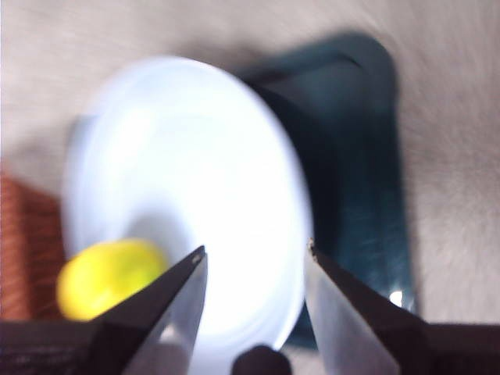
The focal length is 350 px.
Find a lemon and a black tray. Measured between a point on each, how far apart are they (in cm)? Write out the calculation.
Lemon: pixel (110, 271), depth ≈ 20.7 cm
Black tray: pixel (330, 93), depth ≈ 18.2 cm
Gap across the image ≈ 15.8 cm
Depth gap = 20.7 - 18.2 = 2.5 cm
Distance = √(gap across the image² + depth gap²) = √(15.8² + 2.5²) = 16.0 cm
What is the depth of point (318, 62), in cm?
18.4
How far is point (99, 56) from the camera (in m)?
0.30
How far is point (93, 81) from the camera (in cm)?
30.4
